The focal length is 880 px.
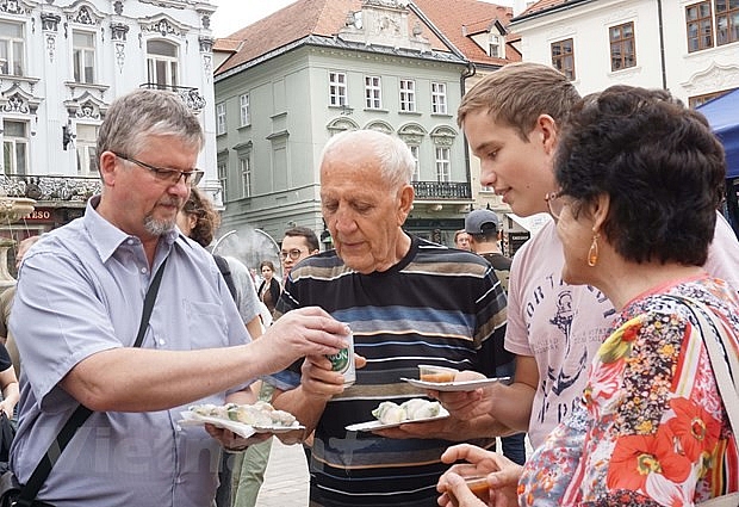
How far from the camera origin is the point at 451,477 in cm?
195

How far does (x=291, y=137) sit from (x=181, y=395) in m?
30.7

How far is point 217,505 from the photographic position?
2723mm

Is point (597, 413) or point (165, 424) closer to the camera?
point (597, 413)

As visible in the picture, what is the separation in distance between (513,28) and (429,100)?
5106 mm

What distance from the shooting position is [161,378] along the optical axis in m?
2.15

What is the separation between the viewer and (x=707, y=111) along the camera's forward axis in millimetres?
5461

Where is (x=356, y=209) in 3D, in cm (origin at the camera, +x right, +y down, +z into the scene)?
(-4, -13, 265)

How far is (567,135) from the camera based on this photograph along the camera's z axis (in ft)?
5.64

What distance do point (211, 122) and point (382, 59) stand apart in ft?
24.7

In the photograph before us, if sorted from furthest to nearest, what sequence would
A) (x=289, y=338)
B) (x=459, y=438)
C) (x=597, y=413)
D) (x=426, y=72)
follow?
(x=426, y=72)
(x=459, y=438)
(x=289, y=338)
(x=597, y=413)

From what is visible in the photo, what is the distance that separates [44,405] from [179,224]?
2710 mm

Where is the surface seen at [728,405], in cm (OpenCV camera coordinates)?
(56, 24, 138)

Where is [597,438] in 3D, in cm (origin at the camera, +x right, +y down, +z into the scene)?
(37, 30, 144)

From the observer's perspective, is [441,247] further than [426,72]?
No

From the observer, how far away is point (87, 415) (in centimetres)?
227

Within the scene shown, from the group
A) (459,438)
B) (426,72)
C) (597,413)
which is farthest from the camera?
(426,72)

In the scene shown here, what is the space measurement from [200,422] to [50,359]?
0.42 meters

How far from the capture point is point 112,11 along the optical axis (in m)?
27.0

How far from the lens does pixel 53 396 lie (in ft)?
7.38

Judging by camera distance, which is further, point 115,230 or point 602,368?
point 115,230

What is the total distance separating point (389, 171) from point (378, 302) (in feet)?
1.36

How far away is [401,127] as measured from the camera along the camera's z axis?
34.2 metres
